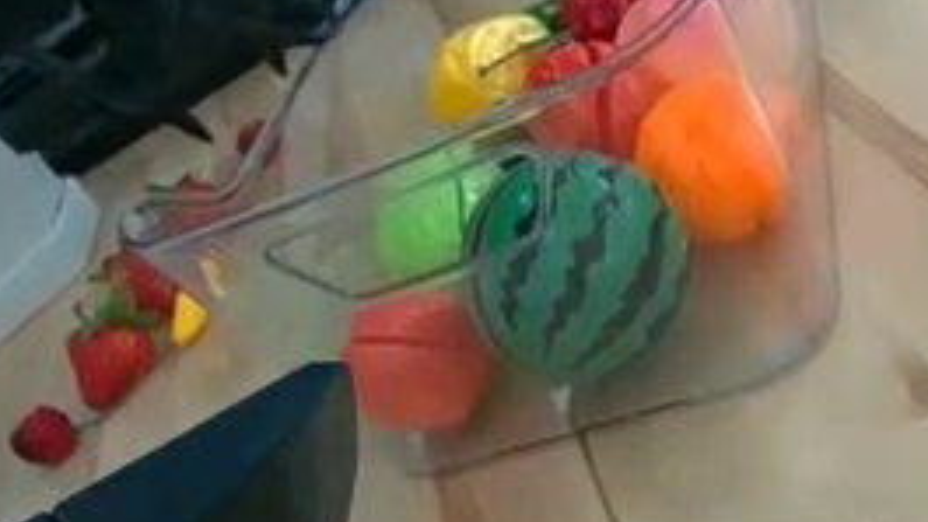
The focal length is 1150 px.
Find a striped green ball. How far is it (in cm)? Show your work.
Pixel: (586, 250)
Endpoints: (579, 155), (579, 380)
Span in pixels = 380 - 155 = 225 px
Physical span ≈ 5.8 cm
Distance from the camera = focal length · physical span / span in pixels = 1150 · 5.8 / 225 = 29.6 cm
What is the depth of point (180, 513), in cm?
7.3
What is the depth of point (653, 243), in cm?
29.2
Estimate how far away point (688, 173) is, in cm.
31.9
